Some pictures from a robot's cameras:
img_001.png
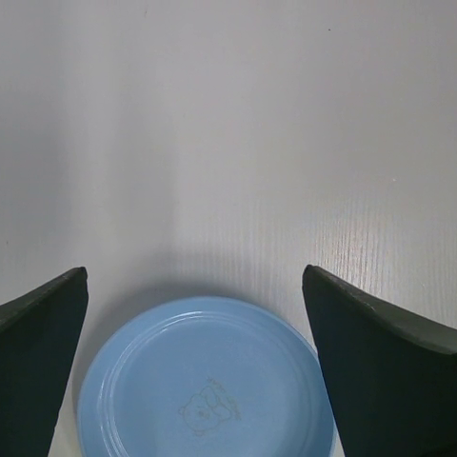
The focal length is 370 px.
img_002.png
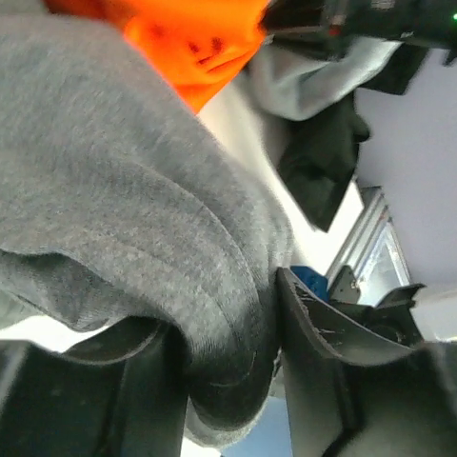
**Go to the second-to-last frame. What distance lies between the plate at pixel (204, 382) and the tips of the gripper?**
About 19.1 cm

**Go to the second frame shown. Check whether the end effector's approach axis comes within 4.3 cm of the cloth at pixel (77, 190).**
Nope

